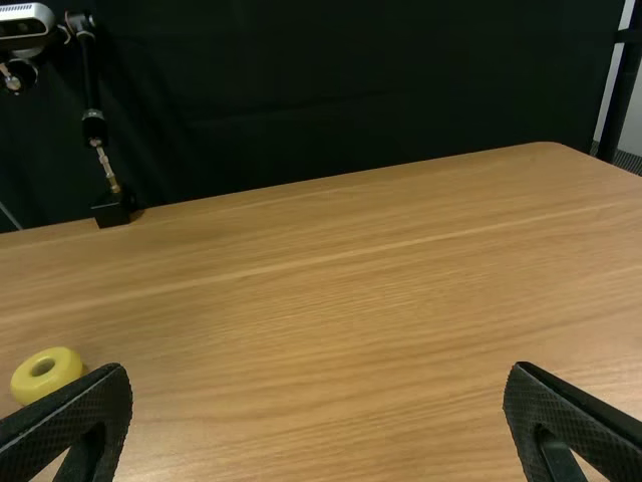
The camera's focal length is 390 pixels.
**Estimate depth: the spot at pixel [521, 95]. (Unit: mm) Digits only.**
723

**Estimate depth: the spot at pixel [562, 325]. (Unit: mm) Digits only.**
301

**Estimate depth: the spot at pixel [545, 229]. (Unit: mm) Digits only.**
419

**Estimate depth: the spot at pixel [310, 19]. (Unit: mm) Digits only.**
632

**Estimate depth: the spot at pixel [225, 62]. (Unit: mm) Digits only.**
653

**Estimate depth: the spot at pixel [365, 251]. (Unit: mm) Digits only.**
426

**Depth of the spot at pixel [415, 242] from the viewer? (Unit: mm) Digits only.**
430

